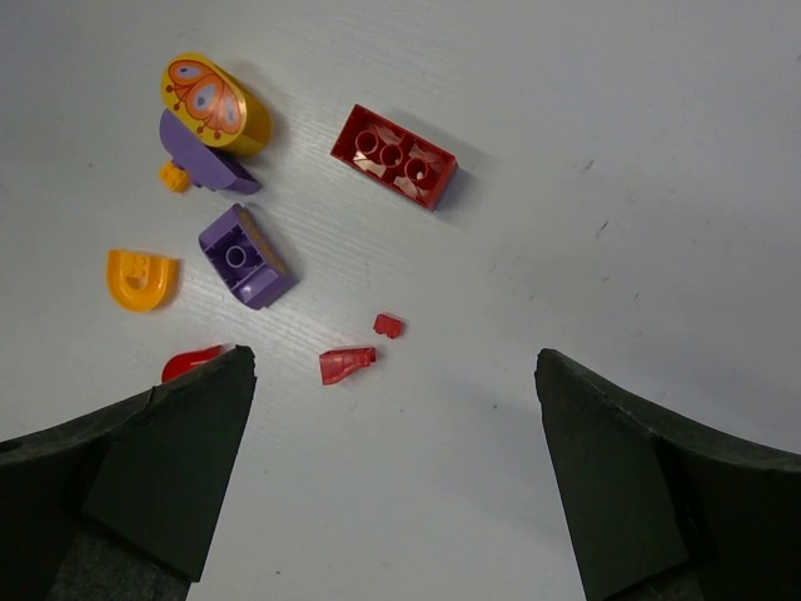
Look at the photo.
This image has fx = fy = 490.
Suppose something hits the red brick at (392,155) on the side next to the orange arch. Does the red brick at (392,155) move right or left in the image? -> right
If the image centre were the origin and the x-axis pointed left, would the orange arch's x value be positive or negative? -> positive
If the arm on the image's right takes whichever of the two is further right, which does it take, the purple brick at (245,256) or the red brick at (392,155)? -> the red brick
Is a rightward sweep from the image centre the one that risks meeting the purple brick at (245,256)? -> no
